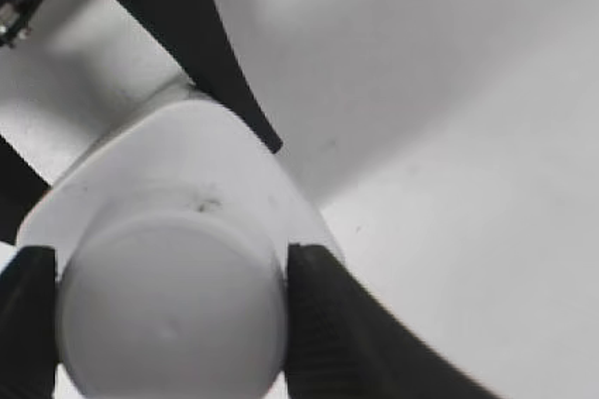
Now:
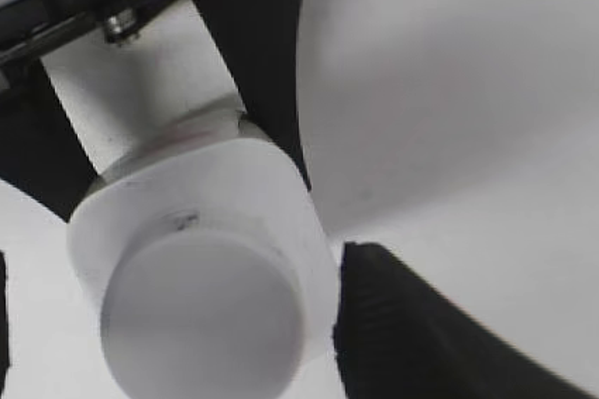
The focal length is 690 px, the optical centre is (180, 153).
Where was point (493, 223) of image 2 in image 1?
[480, 122]
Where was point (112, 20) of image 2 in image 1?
out of view
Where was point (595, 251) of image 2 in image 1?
[593, 120]
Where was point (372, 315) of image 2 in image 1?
on the gripper
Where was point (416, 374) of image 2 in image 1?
on the gripper
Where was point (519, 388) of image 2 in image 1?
on the gripper
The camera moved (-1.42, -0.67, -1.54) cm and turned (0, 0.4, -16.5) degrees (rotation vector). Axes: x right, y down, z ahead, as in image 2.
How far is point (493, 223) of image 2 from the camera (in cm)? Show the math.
In image 1: (480, 122)
Lens distortion: small
Without the rotation = (480, 122) rotated by (0, -0.4, 16.5) degrees = (471, 208)
Disparity in x = 471 - 493 = -22 px
Pixels from centre = 471 - 180 = 291 px
Depth = (focal length · move right - pixels from centre · move ahead) / disparity = (690 · (-1.42) - 291 · (-1.54)) / (-22) = (-979.8 - (-448.14)) / (-22) = -531.66 / (-22) = 24.2 cm
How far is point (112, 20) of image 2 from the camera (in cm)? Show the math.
In image 1: out of view, so can't triangulate
Estimated depth ≈ 15.7 cm
